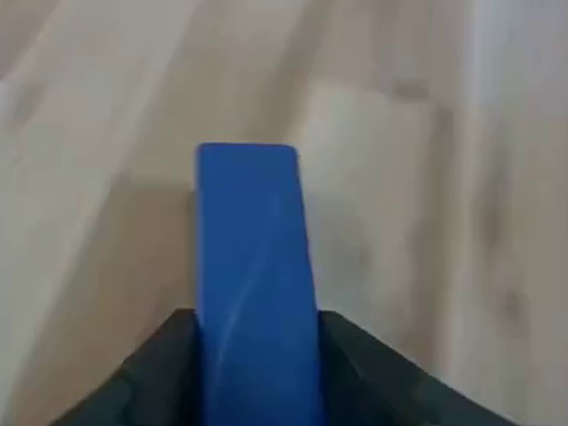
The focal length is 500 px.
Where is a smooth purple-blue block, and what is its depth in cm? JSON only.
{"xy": [250, 308], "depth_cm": 9.6}
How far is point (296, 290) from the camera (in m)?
0.098
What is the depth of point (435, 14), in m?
0.154
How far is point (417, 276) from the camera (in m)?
0.115
